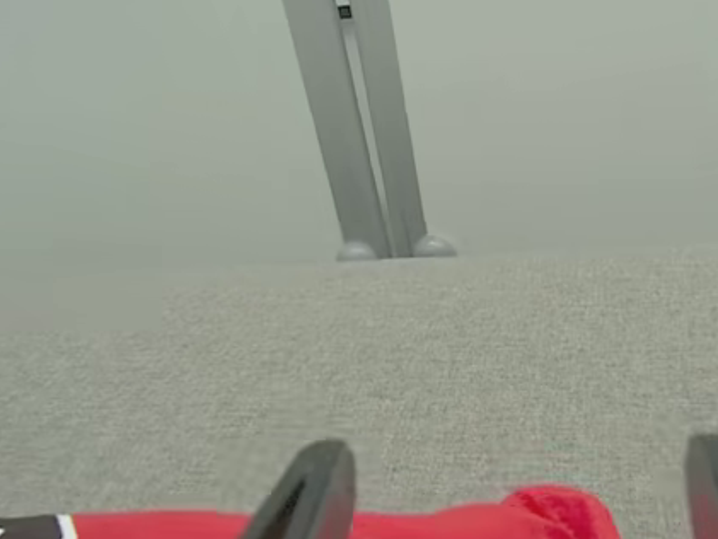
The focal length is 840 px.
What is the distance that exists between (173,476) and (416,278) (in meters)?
0.17

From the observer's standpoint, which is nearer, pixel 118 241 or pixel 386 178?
pixel 386 178

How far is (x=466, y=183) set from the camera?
2.334 ft

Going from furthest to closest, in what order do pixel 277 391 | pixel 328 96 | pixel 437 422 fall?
pixel 328 96 → pixel 277 391 → pixel 437 422

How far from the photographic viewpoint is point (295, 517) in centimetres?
9.3

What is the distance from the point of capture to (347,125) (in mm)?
717

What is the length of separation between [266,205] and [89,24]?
191mm

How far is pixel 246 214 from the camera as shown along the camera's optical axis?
77.7 cm

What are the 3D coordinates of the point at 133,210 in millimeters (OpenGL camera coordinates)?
(-197, 49, -804)

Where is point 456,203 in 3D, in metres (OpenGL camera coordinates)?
(0.083, 0.054, -0.721)

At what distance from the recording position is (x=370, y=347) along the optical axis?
0.34 metres

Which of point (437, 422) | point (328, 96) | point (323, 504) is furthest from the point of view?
point (328, 96)

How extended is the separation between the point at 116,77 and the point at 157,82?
0.03 metres

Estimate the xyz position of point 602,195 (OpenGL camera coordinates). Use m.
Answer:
(0.199, 0.061, -0.682)

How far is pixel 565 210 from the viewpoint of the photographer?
697 mm

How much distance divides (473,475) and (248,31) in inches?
20.57

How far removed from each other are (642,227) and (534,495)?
53.5 centimetres

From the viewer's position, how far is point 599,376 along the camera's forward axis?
0.966ft

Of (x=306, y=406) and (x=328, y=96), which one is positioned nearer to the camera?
(x=306, y=406)

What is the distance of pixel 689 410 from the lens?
10.46 inches

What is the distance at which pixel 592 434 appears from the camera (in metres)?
0.26

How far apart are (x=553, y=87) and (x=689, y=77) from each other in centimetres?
10.2

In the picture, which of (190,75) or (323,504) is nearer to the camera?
(323,504)
